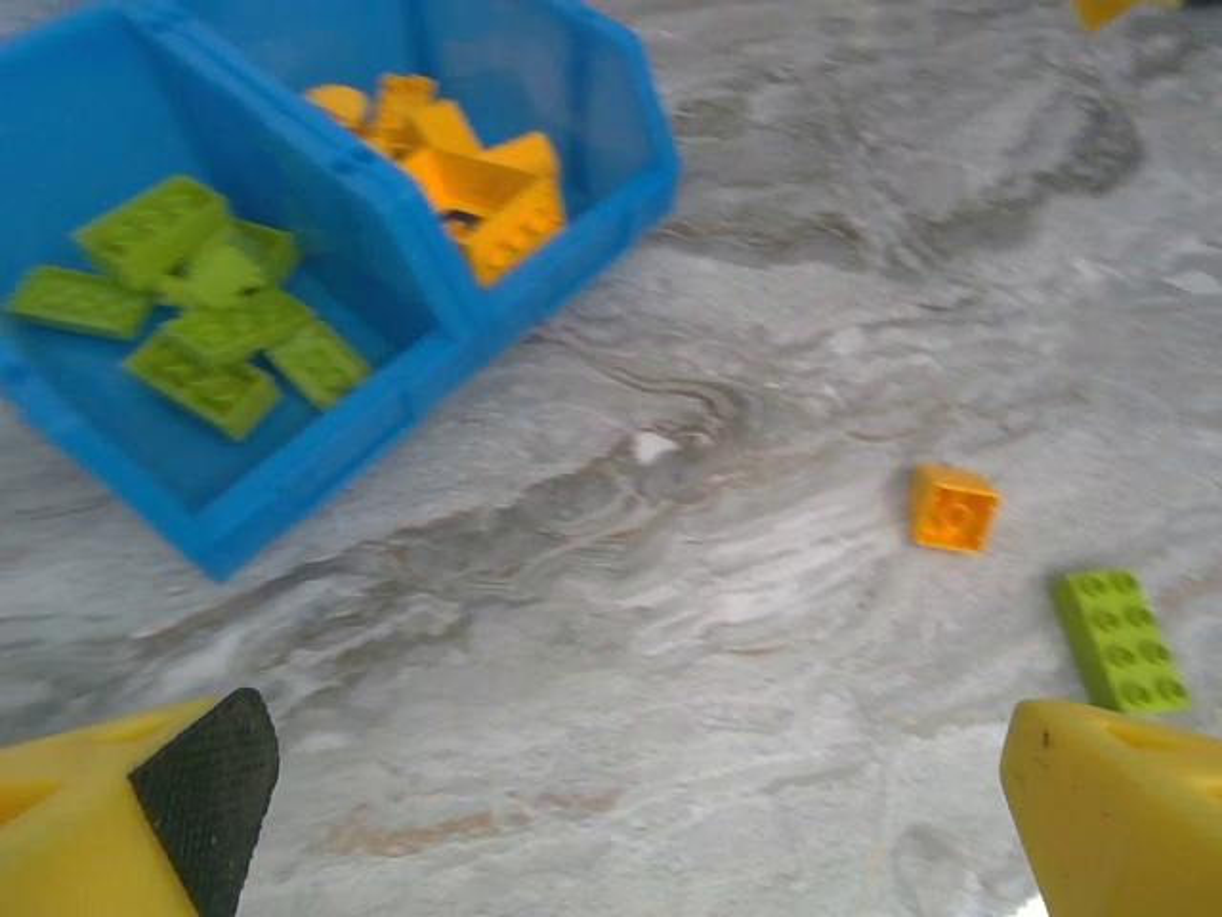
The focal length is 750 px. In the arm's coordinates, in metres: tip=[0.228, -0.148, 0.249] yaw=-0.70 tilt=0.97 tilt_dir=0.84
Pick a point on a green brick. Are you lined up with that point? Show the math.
Green brick: at (1123, 640)
Where the gripper would land, going straight down: (603, 843)
Error right in the picture ~ 0.229 m
Error up in the picture ~ 0.080 m
Picture right, in the arm's axes = (cos(yaw), sin(yaw)) = (cos(-0.70), sin(-0.70)) = (0.765, -0.644)
Picture up, in the arm's axes = (-sin(yaw), cos(yaw)) = (0.644, 0.765)
Move = error right * picture right + error up * picture up = 0.229 * (0.765, -0.644) + 0.080 * (0.644, 0.765) = (0.227, -0.086) m
Goal = tip + move = (0.228, -0.148) + (0.227, -0.086) = (0.455, -0.234) m
Distance to move = sqrt(0.227**2 + (-0.086)**2) = 0.243 m
Lined up (within 0.02 m)? 0.243 >= 0.02, so no
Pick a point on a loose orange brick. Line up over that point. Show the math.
Loose orange brick: at (953, 511)
Where the gripper would land, going straight down: (603, 843)
Error right in the picture ~ 0.167 m
Error up in the picture ~ 0.145 m
Picture right, in the arm's axes = (cos(yaw), sin(yaw)) = (cos(-0.70), sin(-0.70)) = (0.765, -0.644)
Picture up, in the arm's axes = (-sin(yaw), cos(yaw)) = (0.644, 0.765)
Move = error right * picture right + error up * picture up = 0.167 * (0.765, -0.644) + 0.145 * (0.644, 0.765) = (0.221, 0.003) m
Goal = tip + move = (0.228, -0.148) + (0.221, 0.003) = (0.449, -0.145) m
Distance to move = sqrt(0.221**2 + 0.003**2) = 0.221 m
Lined up before moving (within 0.02 m)? 0.221 >= 0.02, so no
